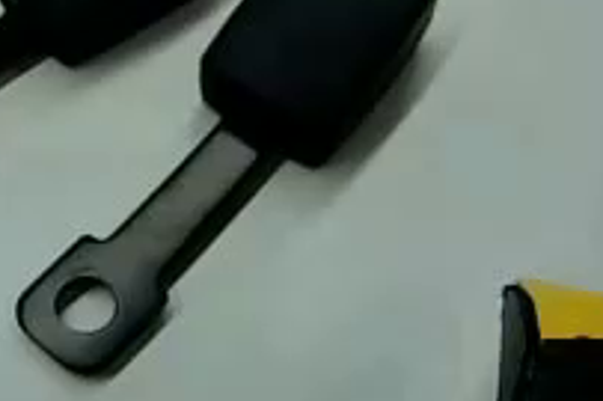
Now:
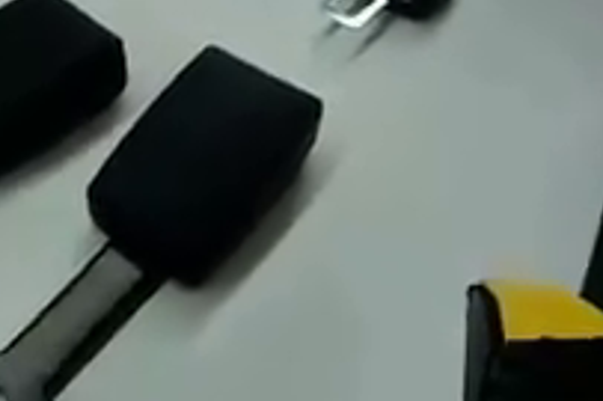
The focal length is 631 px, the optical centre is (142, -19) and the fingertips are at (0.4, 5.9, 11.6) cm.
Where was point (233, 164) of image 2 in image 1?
[353, 37]
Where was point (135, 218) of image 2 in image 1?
[250, 94]
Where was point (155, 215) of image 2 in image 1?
[272, 91]
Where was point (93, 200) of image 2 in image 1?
[205, 75]
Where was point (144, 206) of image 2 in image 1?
[259, 82]
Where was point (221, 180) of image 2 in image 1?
[345, 49]
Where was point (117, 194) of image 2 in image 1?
[231, 69]
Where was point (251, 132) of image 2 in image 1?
[370, 3]
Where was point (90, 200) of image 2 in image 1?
[202, 75]
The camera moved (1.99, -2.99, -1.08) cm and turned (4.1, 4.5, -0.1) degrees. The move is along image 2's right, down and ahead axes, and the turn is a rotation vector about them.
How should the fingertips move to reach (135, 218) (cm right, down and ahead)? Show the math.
In image 1: (250, 94)
Lens distortion: too large to triangulate
Estimated depth ≈ 18.0 cm
Right of the camera ≈ -0.2 cm
Down from the camera ≈ 7.1 cm
From the fingertips = (right, down, depth) - fingertips = (-0.2, 7.1, 18.0) - (0.4, 5.9, 11.6) = (-0.6, 1.2, 6.4) cm
Is that point where the fingertips would close? no
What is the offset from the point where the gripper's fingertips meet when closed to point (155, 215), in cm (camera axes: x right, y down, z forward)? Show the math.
In image 1: (272, 91)
Lens distortion: too large to triangulate
Estimated depth ≈ 17.9 cm
Right of the camera ≈ 0.4 cm
Down from the camera ≈ 7.0 cm
From the fingertips = (right, down, depth) - fingertips = (0.4, 7.0, 17.9) - (0.4, 5.9, 11.6) = (0.0, 1.1, 6.3) cm
Is that point where the fingertips would close? no
